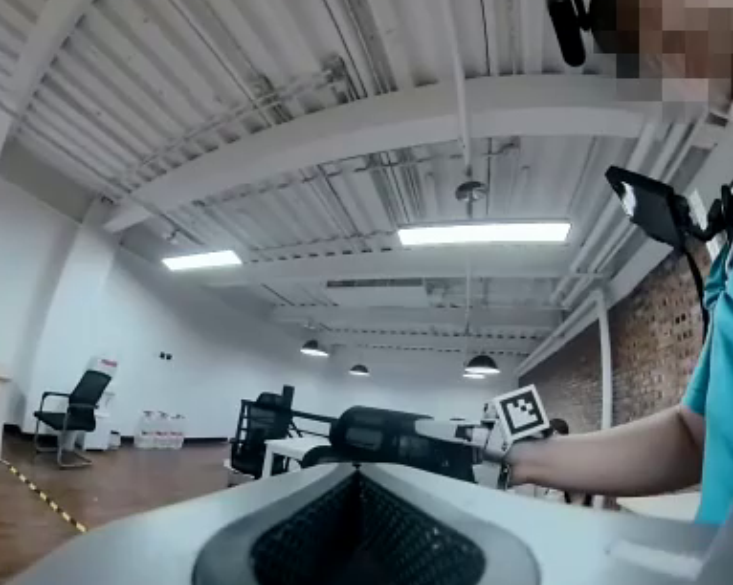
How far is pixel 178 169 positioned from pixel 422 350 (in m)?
4.564

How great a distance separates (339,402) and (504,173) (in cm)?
430.7

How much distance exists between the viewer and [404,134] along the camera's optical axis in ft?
7.009

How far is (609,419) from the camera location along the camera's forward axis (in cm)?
269.8

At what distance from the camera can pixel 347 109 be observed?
226.2cm

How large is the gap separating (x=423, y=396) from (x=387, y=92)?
14.405 feet

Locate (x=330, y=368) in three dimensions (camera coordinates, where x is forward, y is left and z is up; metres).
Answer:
(5.164, 0.668, -1.393)

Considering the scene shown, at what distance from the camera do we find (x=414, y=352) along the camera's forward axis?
5.099 meters

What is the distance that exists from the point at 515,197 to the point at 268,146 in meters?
2.573

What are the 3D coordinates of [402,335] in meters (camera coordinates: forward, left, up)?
(5.195, -0.667, -0.777)

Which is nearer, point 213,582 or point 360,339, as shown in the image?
point 213,582

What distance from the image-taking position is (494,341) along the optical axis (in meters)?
5.119

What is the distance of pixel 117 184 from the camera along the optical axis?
119.77 inches

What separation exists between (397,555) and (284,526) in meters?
0.041

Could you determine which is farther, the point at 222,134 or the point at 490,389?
the point at 490,389

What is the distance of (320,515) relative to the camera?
0.243ft

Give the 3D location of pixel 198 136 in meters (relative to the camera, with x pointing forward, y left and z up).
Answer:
(2.575, 1.705, 1.660)

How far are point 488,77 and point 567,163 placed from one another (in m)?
1.197

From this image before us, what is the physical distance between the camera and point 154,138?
2.527 meters

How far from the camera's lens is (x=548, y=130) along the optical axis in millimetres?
1834

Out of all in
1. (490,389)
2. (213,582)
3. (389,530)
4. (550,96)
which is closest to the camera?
(213,582)

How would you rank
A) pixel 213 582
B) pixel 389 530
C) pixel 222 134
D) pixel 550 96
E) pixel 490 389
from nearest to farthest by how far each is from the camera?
1. pixel 213 582
2. pixel 389 530
3. pixel 550 96
4. pixel 222 134
5. pixel 490 389

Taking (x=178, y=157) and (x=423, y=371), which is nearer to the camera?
(x=178, y=157)
